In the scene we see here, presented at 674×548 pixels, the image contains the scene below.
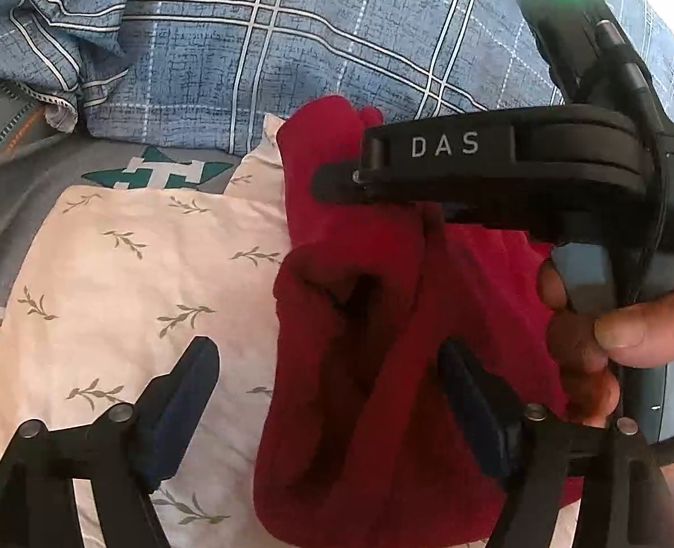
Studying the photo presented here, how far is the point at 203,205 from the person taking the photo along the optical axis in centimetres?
18.4

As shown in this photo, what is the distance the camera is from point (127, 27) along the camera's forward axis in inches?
6.77

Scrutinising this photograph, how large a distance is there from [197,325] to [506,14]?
1.136 feet

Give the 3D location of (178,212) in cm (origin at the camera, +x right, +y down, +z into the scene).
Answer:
(-8.6, -3.2, 17.4)

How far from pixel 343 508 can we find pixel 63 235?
175mm

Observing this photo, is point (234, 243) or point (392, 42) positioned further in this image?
point (392, 42)

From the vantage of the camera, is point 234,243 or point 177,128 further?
point 177,128

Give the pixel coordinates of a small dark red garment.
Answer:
(363, 331)

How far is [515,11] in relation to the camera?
0.227 meters

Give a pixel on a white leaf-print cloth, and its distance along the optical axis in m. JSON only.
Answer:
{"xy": [129, 285], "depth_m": 0.134}

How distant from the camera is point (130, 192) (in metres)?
0.176

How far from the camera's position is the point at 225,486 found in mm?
98

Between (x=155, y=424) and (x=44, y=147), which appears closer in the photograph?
(x=155, y=424)

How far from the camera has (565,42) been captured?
7.1 centimetres

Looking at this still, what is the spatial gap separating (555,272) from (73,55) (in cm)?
28.9

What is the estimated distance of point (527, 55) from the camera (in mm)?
253

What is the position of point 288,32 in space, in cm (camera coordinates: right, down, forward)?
(-3.4, -16.7, 20.0)

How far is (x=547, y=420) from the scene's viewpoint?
6.7 cm
